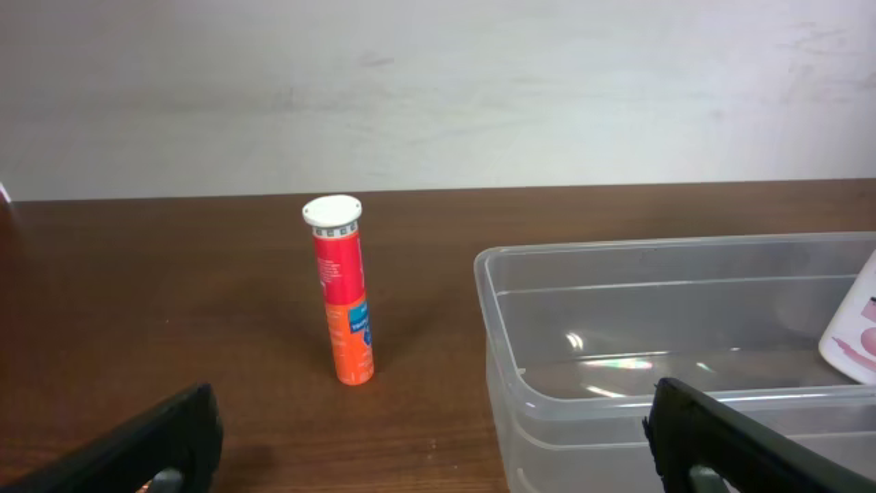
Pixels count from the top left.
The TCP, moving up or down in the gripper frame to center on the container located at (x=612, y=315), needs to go 11.4 centimetres down.
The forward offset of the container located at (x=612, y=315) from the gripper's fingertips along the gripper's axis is 19.8 centimetres.
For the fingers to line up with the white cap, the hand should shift 6.4 centimetres to the left.
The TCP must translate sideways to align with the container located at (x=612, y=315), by 12.6 centimetres to the right.
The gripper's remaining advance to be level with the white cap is 17.4 centimetres.
